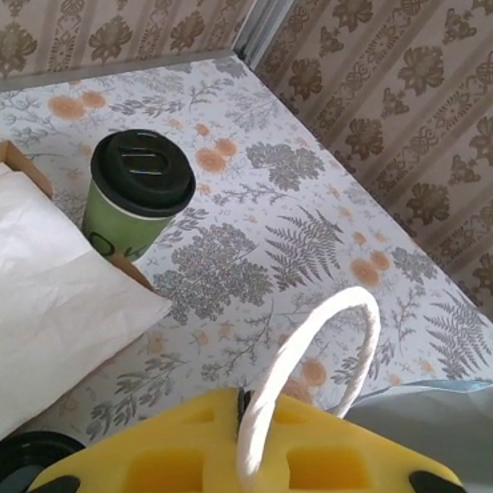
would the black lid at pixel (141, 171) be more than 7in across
No.
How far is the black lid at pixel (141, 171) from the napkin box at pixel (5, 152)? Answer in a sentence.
The actual distance between the black lid at pixel (141, 171) and the napkin box at pixel (5, 152) is close to 5.6in.
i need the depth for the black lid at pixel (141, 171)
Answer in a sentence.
The black lid at pixel (141, 171) appears at a camera distance of 16.4in.
